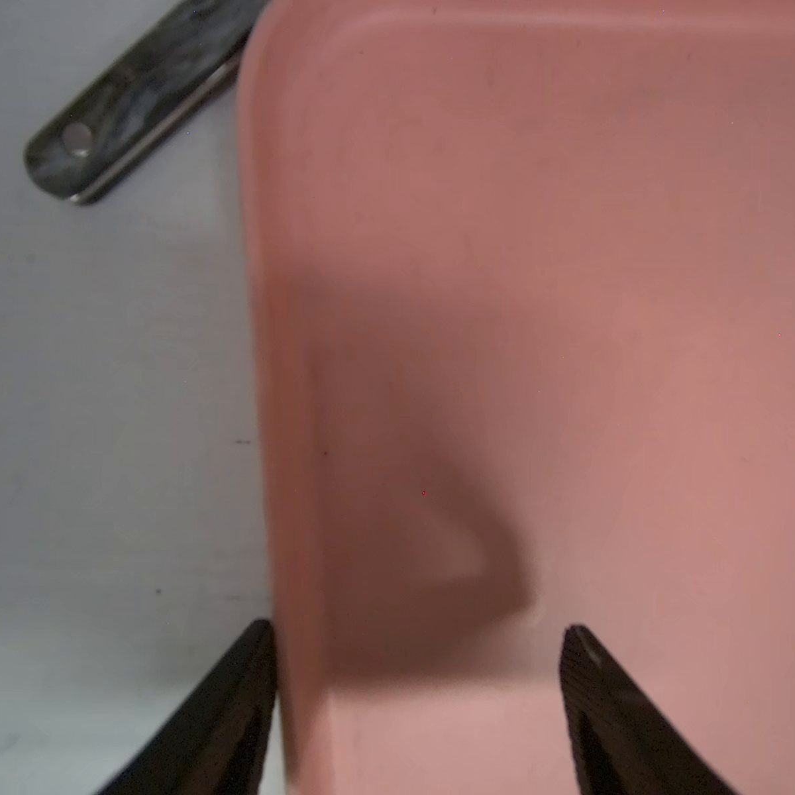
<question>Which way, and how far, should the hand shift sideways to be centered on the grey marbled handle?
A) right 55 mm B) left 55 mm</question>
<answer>B</answer>
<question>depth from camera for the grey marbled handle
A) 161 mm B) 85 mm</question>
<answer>B</answer>
